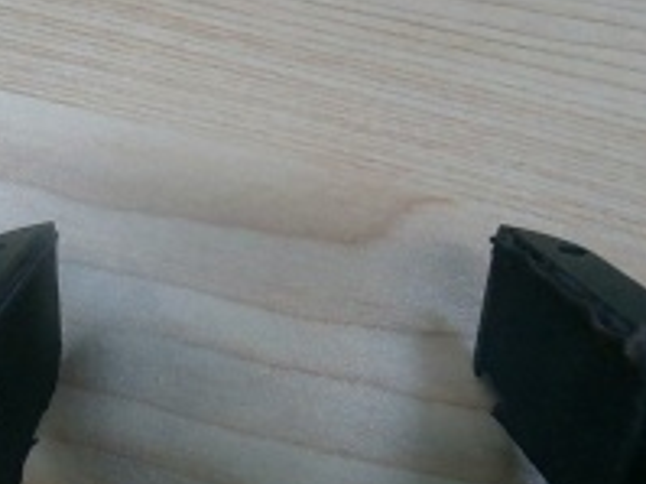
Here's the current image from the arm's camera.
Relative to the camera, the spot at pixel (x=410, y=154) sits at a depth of 13.3 cm.
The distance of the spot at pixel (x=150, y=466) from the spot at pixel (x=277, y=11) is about 9.4 cm.
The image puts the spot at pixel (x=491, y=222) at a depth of 12.8 cm.
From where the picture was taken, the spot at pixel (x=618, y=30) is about 15.6 cm away.
